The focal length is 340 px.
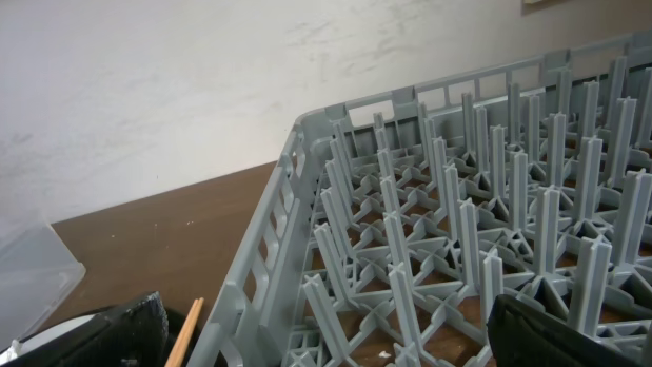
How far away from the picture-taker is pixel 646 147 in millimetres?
355

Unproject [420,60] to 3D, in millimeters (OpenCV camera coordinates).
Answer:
(158, -204, 568)

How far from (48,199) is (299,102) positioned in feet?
1.74

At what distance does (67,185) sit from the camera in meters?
0.65

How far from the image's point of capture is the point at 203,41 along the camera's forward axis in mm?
540

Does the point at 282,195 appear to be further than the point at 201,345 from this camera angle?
Yes

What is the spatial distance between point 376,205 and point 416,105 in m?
0.16

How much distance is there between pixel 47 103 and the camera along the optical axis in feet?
1.89

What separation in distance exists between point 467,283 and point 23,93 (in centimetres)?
72.1

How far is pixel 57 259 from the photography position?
1.466 ft

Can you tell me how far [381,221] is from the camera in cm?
36.7

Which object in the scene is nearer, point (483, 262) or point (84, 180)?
point (483, 262)

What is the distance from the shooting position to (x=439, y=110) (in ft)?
1.45

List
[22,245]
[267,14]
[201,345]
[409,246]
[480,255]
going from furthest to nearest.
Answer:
[267,14], [22,245], [409,246], [480,255], [201,345]

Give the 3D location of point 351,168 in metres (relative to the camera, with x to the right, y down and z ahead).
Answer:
(0.035, -0.021, 0.471)

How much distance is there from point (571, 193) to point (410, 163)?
193mm

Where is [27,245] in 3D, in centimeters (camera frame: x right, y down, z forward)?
(-36.0, 7.4, 40.9)

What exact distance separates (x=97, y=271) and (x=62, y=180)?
10.66 inches

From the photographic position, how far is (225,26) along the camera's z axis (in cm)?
53.2

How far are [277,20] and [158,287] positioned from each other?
1.371 ft

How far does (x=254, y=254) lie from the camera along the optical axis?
256 millimetres

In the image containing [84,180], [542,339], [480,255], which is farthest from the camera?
[84,180]

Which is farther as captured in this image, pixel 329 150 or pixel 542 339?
pixel 329 150
